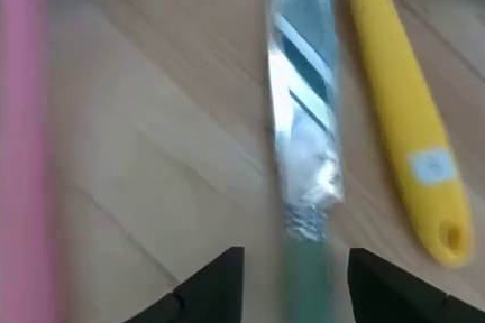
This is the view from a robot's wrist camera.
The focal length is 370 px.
Q: does the gripper's pointing line pass within 20 mm of the yellow-handled utensil
Yes or no?
A: No.
Q: does the gripper's pointing line pass within 30 mm of the silvery blade
Yes or no?
A: Yes.
Q: How far in the gripper's pointing direction does the silvery blade lie beyond the fingertips?
A: Still 11 mm.
Q: how far till the fingertips are even with the yellow-handled utensil
A: Something like 18 mm.
